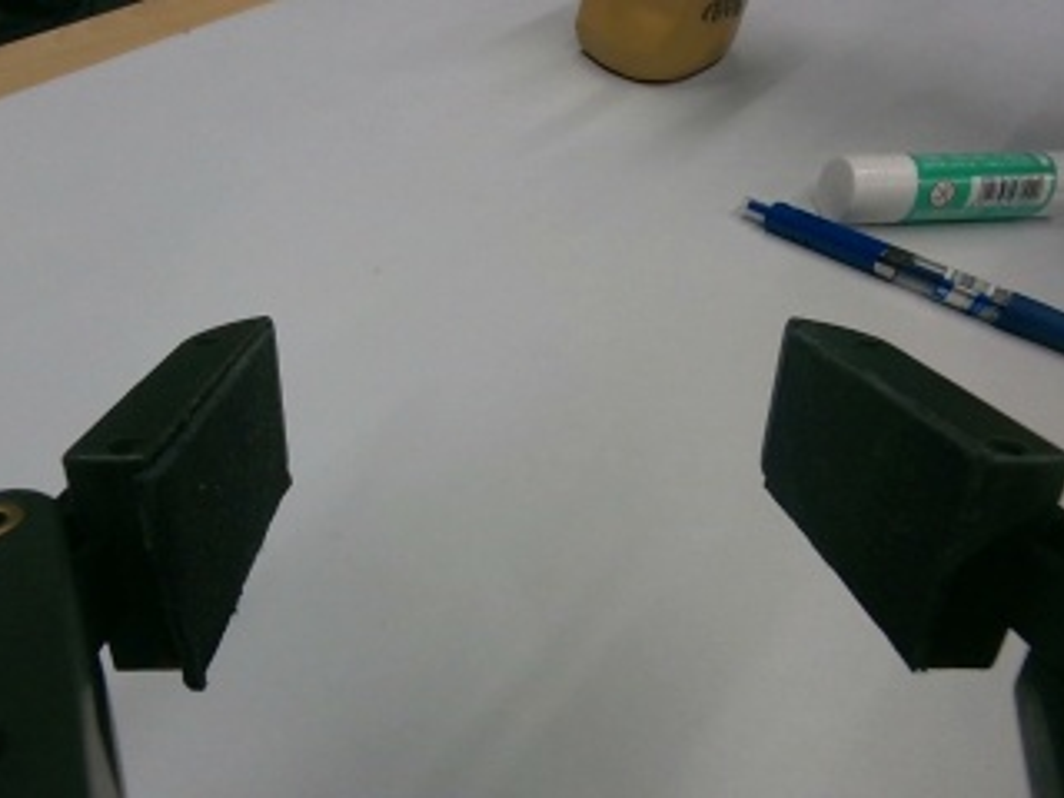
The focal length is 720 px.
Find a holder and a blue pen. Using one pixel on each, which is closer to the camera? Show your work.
Holder: at (660, 38), depth ≈ 33.0 cm
Blue pen: at (959, 287), depth ≈ 24.9 cm
Compare the depths: 24.9 < 33.0
Closer: blue pen
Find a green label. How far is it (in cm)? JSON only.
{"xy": [955, 184], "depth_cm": 26.8}
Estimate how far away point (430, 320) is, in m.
0.243
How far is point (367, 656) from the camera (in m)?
0.169
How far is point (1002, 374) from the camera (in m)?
0.234
